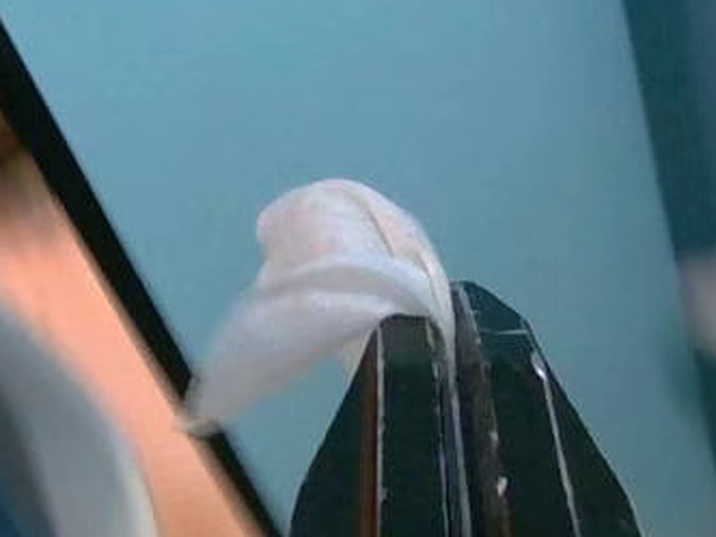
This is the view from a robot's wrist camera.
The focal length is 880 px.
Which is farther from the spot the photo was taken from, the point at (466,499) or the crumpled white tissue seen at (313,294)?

crumpled white tissue seen at (313,294)

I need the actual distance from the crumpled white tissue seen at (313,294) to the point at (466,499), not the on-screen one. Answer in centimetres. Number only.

3.9

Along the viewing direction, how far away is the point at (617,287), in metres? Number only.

0.868

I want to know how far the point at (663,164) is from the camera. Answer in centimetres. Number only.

79.7

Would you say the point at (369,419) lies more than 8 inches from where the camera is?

no

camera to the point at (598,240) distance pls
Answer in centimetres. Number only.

84.2

